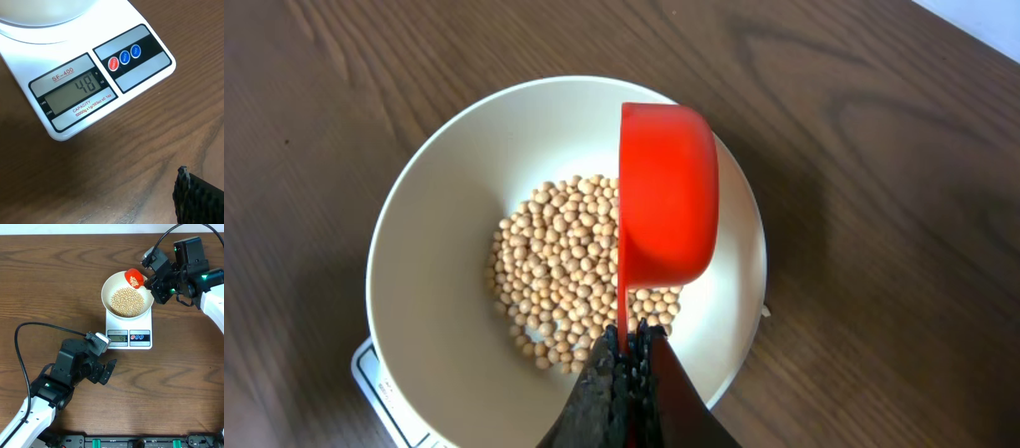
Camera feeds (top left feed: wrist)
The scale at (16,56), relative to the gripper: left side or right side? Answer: left
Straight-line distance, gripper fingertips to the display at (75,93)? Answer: 10.6 cm
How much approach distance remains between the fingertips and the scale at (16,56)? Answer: 12.6 cm
